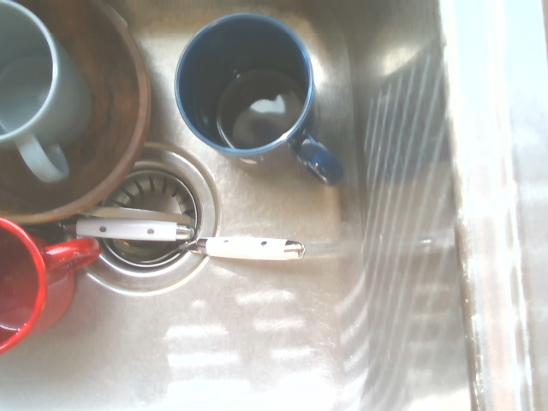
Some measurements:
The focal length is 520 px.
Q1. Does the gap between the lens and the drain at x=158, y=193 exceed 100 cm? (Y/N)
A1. N

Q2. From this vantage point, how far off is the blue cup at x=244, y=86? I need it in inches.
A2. approx. 16.8 in

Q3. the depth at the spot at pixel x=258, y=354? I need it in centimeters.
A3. approx. 42.4 cm

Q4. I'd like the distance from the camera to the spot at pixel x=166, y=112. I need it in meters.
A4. approx. 0.440 m

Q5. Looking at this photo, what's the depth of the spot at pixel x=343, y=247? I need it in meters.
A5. approx. 0.429 m

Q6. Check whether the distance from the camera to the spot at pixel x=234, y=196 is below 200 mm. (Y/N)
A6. N

